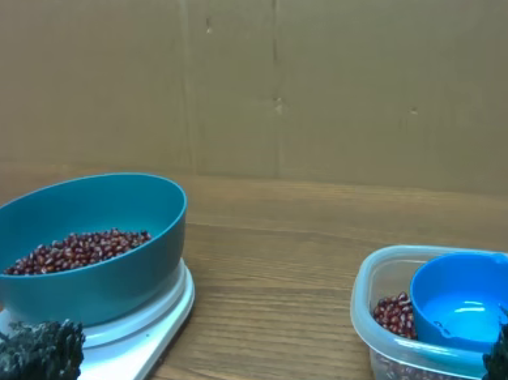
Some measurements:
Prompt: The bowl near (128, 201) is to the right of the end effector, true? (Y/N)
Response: N

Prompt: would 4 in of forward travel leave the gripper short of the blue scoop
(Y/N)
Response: Y

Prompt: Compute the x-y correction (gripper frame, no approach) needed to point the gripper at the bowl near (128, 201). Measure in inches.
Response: left by 6.3 in / down by 4.5 in

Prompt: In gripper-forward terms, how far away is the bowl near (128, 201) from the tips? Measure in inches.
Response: 11.9 in

